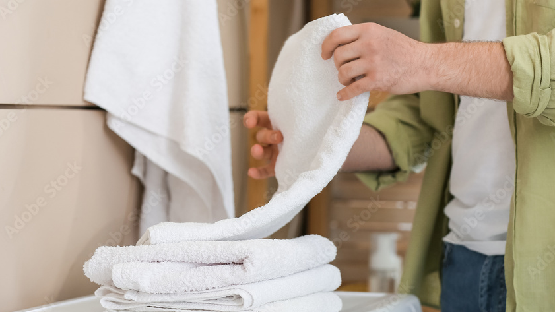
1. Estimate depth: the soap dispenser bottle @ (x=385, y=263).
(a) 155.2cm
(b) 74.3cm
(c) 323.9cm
a
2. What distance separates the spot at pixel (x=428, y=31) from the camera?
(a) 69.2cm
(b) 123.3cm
b
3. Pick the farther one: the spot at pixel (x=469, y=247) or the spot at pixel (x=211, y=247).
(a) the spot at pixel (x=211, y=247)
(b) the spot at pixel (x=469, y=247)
b
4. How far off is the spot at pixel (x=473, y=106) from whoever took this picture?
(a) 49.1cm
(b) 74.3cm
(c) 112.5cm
c
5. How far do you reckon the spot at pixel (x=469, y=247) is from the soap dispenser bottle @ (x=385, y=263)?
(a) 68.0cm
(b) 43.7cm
b
